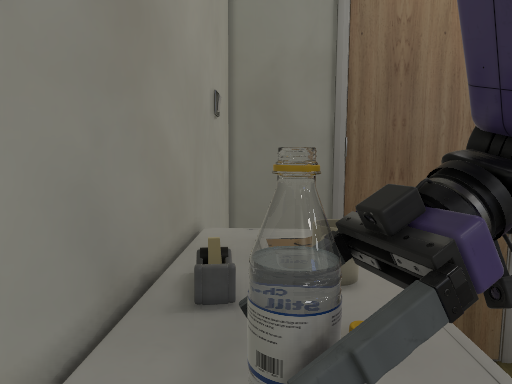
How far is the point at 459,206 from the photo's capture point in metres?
0.247

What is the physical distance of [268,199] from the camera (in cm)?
170.3

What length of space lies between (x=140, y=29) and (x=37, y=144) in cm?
31.6

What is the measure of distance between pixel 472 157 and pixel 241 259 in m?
0.498

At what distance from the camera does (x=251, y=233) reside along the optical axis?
939 millimetres

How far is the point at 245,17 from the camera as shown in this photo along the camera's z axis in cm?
162.0

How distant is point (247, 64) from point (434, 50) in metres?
0.857

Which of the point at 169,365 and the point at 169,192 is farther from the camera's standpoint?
the point at 169,192

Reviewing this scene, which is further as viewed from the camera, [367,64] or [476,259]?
[367,64]

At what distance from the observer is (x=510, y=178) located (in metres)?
0.249

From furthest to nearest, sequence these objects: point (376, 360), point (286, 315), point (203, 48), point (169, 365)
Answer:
point (203, 48)
point (169, 365)
point (286, 315)
point (376, 360)

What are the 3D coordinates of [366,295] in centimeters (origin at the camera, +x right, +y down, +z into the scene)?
(16.5, 15.5, 52.6)

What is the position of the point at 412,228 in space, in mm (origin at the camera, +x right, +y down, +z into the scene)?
(108, 25, 243)

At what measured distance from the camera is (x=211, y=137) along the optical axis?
3.933 ft

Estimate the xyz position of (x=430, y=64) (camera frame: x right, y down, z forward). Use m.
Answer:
(0.800, -0.584, 1.610)

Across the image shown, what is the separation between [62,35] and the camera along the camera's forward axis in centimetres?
33.9

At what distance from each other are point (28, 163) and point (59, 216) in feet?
0.212

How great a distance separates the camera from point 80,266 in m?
0.375

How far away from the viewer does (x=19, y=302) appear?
11.18 inches

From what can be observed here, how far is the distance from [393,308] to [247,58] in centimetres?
159.9

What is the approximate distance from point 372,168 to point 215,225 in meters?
0.827

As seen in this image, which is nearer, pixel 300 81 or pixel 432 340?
pixel 432 340

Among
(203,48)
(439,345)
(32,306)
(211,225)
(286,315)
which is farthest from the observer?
(211,225)
